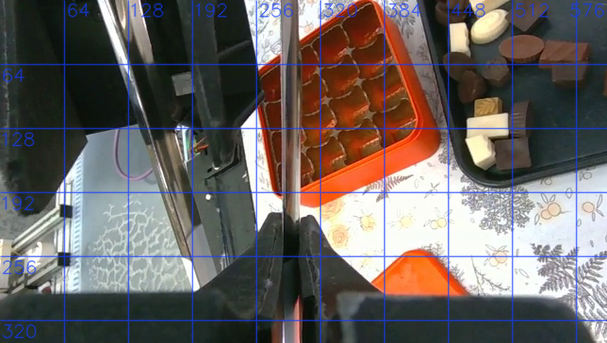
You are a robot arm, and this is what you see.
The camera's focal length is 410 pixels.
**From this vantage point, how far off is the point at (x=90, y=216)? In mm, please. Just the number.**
816

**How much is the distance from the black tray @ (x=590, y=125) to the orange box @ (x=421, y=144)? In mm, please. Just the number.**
138

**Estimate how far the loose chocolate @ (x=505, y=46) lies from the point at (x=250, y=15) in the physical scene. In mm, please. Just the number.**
411

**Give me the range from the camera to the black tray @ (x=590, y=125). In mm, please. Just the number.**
345

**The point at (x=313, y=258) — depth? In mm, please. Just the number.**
99

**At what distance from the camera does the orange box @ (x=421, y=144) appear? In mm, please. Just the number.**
395

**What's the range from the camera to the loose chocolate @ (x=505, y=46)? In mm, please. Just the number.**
385

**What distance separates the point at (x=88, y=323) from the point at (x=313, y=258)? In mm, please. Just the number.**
70

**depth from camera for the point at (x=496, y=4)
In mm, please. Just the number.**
408

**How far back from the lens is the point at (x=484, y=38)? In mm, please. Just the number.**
409

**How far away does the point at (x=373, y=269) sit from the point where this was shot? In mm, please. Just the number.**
432

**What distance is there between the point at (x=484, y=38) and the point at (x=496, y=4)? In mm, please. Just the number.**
36

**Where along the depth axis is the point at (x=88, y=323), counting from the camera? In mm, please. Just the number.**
33

